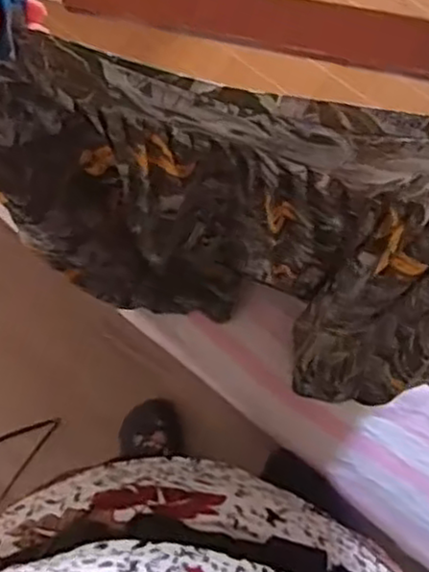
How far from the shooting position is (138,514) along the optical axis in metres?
0.419

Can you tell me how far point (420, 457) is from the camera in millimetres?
942

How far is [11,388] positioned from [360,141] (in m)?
1.337

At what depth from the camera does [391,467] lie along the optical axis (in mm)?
933

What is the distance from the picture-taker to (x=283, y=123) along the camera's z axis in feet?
1.163

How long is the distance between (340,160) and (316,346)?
597 mm

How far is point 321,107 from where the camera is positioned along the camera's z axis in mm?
350

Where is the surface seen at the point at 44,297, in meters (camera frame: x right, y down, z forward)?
(-0.357, 0.016, 1.526)

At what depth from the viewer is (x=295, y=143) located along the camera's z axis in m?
0.359

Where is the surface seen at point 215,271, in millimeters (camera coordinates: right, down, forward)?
(3, -24, 940)

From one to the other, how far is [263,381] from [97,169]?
51.7cm

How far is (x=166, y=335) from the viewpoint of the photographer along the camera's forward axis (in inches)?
38.86

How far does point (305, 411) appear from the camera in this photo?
0.962 metres

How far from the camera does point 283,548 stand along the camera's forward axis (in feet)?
1.345

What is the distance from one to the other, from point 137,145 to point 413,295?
0.240 m

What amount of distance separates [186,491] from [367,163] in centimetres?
22.6

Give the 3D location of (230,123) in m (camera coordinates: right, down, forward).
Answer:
(0.009, -0.089, 0.365)

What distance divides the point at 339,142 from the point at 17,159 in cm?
21.4
